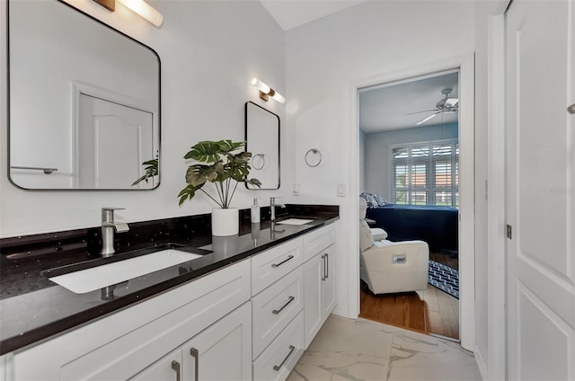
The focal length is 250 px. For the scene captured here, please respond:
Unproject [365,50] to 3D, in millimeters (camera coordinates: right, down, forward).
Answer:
(677, -1216, 2150)

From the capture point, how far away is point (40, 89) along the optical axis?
3.00 feet

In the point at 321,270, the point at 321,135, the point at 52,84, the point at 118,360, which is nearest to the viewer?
the point at 118,360

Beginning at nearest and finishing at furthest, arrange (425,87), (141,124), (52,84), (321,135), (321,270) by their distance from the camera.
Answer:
(52,84) < (141,124) < (321,270) < (321,135) < (425,87)

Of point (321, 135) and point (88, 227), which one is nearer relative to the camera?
point (88, 227)

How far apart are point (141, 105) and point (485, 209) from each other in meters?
1.98

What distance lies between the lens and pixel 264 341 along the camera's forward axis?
117 centimetres

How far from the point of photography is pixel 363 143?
6336mm

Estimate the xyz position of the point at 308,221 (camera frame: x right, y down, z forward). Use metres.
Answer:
(0.17, 0.26, 2.04)

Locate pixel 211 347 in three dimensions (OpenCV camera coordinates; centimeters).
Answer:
(-27, 55, 87)

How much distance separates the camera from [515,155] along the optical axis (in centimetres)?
113

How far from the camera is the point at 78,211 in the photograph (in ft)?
3.32

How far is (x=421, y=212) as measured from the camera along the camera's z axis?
409 centimetres

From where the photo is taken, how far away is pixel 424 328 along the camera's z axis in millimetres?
1983

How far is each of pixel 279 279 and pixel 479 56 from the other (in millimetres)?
1877

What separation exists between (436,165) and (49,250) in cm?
642

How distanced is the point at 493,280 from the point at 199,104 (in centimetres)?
196

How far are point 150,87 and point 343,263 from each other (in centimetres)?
193

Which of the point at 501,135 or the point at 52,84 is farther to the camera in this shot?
the point at 501,135

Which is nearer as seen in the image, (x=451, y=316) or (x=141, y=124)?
(x=141, y=124)

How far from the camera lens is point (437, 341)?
1.83 metres

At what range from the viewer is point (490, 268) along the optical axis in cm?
133

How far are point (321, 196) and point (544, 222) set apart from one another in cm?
157
